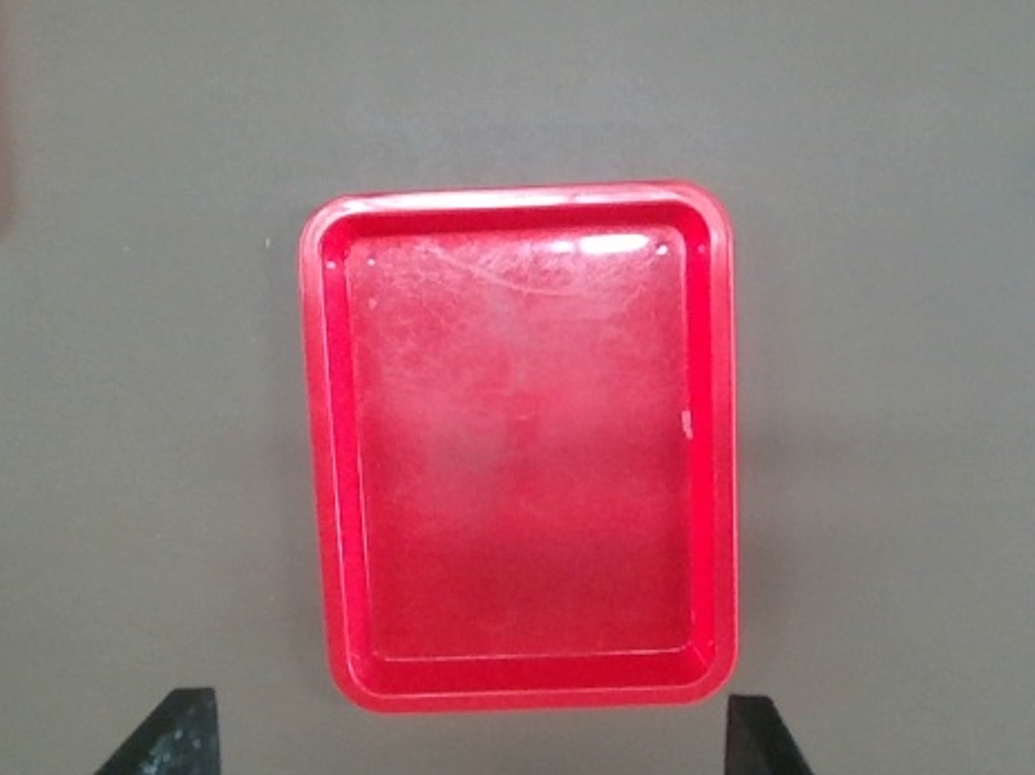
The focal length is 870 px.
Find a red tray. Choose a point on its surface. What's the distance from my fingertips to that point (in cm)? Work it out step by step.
Where the fingertips would meet: at (480, 713), depth: about 16.4 cm
Red tray: at (519, 349), depth: about 56.4 cm
Forward = object depth - fingertip depth = 56.4 - 16.4 = 40.0 cm
Right of the fingertips: about -0.1 cm
Down from the fingertips: about -9.2 cm
Distance = sqrt(forward^2 + right^2 + down^2) = sqrt(40.0^2 + (-0.1)^2 + (-9.2)^2) = 41.0 cm
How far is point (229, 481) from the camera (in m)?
0.58
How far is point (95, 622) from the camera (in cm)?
59.2
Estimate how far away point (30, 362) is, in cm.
57.2
